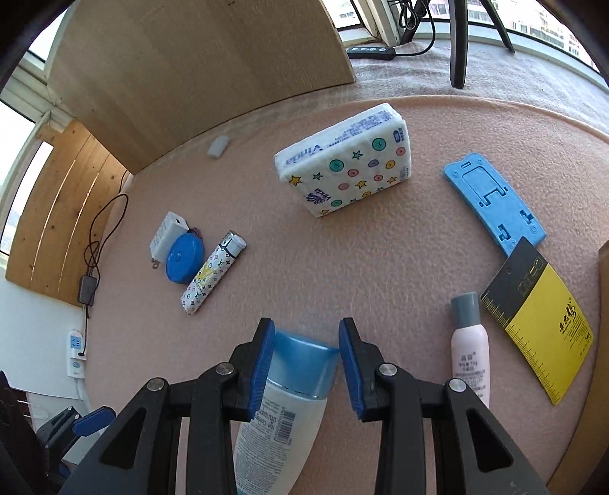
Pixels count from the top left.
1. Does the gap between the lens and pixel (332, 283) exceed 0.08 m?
Yes
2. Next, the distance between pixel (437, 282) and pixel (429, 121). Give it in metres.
0.131 m
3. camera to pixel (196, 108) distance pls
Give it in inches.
10.3 in
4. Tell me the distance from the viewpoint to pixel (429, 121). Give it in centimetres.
14.4 cm
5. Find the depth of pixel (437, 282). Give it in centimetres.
11.6 cm
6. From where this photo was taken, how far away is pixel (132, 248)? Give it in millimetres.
302 mm
